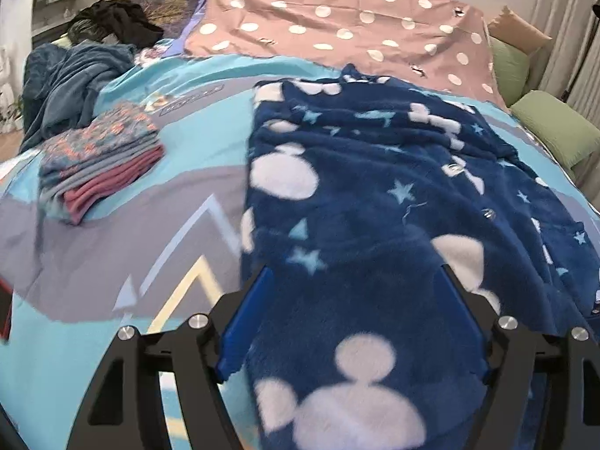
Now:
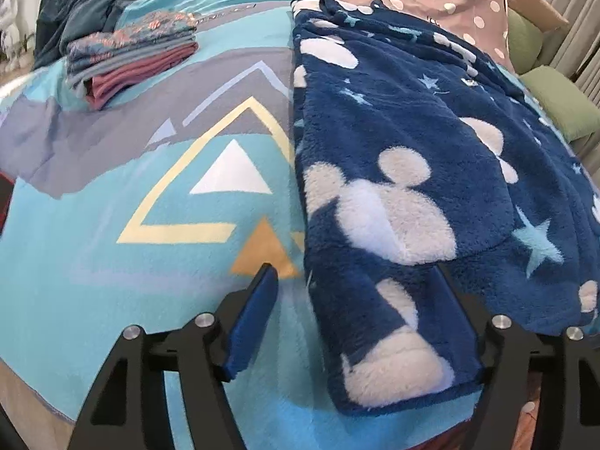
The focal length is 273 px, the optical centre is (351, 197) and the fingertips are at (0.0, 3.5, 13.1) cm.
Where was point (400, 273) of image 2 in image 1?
out of view
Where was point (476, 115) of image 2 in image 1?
[455, 231]
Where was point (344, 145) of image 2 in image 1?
[293, 349]
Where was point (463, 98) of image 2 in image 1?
[440, 214]
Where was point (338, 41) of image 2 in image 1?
[297, 150]
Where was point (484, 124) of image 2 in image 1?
[464, 240]
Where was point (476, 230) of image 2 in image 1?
[449, 411]
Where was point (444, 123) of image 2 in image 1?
[414, 271]
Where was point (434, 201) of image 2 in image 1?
[400, 392]
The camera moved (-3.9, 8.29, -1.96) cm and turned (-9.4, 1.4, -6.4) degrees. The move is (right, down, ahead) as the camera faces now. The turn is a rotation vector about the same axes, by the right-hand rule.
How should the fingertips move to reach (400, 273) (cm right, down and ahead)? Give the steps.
Same point in image 1: out of view, so can't triangulate
Estimated depth ≈ 11.6 cm
Right of the camera ≈ 2.1 cm
Down from the camera ≈ 3.4 cm
From the fingertips = (right, down, depth) − fingertips = (2.1, 3.4, 11.6) − (0.0, 3.5, 13.1) = (2.1, -0.1, -1.5) cm
Would closing now pinch that exact spot? maybe
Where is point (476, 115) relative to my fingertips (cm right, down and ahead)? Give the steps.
Same point in image 1: (455, 231)
Lens distortion: too large to triangulate
Estimated depth ≈ 24.1 cm
Right of the camera ≈ 12.3 cm
Down from the camera ≈ -8.0 cm
From the fingertips = (right, down, depth) − fingertips = (12.3, -8.0, 24.1) − (0.0, 3.5, 13.1) = (12.3, -11.5, 11.0) cm
Would closing now pinch that exact spot? no
